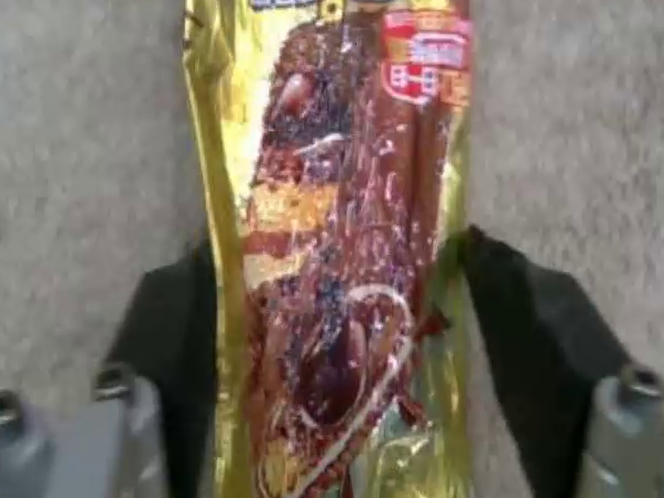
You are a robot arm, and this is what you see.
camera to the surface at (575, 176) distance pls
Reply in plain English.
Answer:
Its depth is about 5.6 in.
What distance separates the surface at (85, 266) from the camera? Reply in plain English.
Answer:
Looks like 4.7 in.
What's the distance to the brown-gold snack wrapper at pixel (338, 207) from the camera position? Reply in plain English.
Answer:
Estimated at 4.8 in.
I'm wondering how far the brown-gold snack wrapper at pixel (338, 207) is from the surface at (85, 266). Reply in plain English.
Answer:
approx 2.3 in
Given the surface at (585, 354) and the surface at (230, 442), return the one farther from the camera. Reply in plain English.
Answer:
Looks like the surface at (230, 442).
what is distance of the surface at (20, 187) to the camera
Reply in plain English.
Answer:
Approximately 4.7 in.
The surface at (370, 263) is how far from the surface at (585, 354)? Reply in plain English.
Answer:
1.8 in or so.
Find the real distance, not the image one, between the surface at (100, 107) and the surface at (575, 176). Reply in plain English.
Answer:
I'd say 4.7 in.
